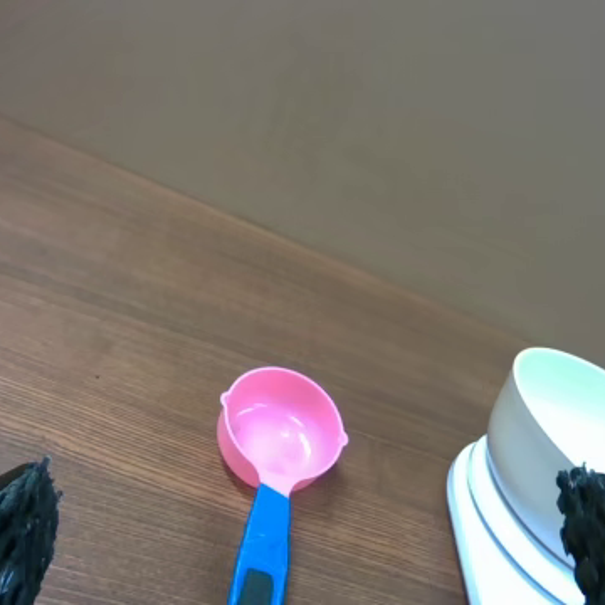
Input: If a gradient fades the image to black at its bottom edge, which of the pink scoop seen at (281, 436) or the blue handle seen at (259, 578) would be dimmed more?
Output: the blue handle
Input: Which of the blue handle seen at (259, 578) or the pink scoop seen at (281, 436) survives longer if the picture is cropped upward from its bottom?
Output: the pink scoop
